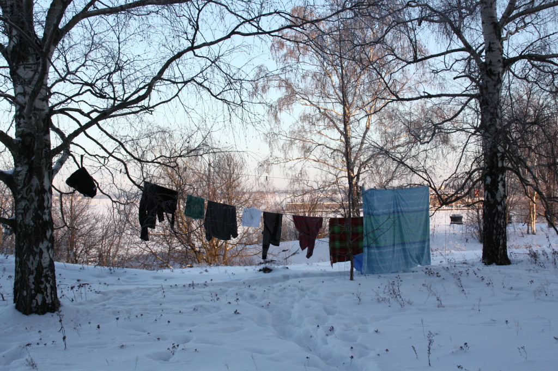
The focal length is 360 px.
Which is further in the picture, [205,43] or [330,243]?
[330,243]

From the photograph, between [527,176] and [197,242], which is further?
[197,242]

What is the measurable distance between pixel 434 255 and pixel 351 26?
9.66 meters

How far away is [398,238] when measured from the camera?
25.7 ft

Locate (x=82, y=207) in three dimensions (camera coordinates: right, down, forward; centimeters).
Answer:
(-1002, 111, 1852)

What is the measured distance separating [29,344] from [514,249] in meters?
13.4

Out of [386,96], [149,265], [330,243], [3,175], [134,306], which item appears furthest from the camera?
[149,265]

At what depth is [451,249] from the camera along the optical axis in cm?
1634

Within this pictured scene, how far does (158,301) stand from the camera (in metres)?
5.93

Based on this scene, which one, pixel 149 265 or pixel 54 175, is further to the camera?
pixel 149 265

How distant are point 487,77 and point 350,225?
4.16m

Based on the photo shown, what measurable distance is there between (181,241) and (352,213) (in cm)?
511

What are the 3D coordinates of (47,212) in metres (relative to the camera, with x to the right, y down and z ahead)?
(-3.01, 0.35, 4.73)

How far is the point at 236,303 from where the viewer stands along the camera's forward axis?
582 cm

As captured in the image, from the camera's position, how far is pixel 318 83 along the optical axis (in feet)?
43.0

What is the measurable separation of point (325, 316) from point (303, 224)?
3548mm

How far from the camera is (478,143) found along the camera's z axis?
7195mm

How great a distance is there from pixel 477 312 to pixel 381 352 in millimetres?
1906

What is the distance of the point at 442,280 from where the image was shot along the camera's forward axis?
6.77 meters

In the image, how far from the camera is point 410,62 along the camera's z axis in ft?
24.9

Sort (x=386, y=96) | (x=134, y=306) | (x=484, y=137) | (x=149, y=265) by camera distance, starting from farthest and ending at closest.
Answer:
(x=149, y=265)
(x=386, y=96)
(x=484, y=137)
(x=134, y=306)

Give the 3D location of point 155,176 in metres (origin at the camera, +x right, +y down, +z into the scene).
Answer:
(-1.99, -0.14, 5.88)

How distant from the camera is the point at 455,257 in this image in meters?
10.5
